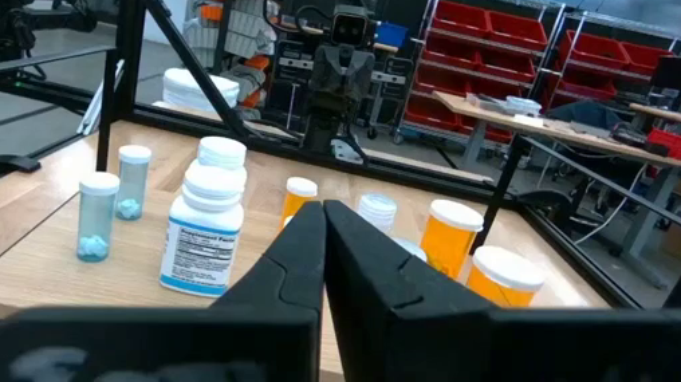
1. What's the span of the white bottle @ (x=205, y=212) along its longest direction? Answer in inches. A rough figure will do. Number only.
3
2. Say the depth of the white cap @ (x=451, y=212). Answer in inches. A rough figure will do. Number only.
15
3. Test: the white bottle @ (x=205, y=212) width greater than 3 inches?
no
4. I'm about to grab the small pale blue bottle @ (x=98, y=185). How wide is it? Answer in inches. A rough figure will do. Number only.
1
5. Please estimate the real-world length of the small pale blue bottle @ (x=98, y=185), taking its longest visible dimension. Answer in inches. A rough figure will do. Number only.
3
6. Estimate the distance from the camera to the white bottle @ (x=205, y=212). Answer in inches. A rough figure will do. Number only.
11
